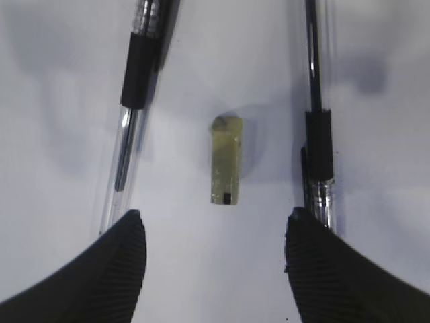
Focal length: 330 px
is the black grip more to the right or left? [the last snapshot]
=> Right
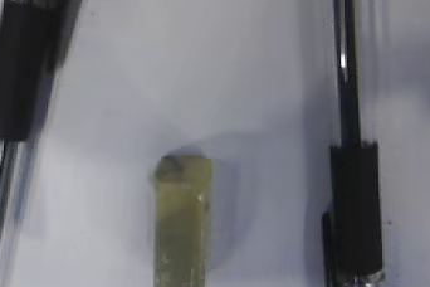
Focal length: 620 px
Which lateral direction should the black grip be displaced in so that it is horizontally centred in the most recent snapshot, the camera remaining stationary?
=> Left
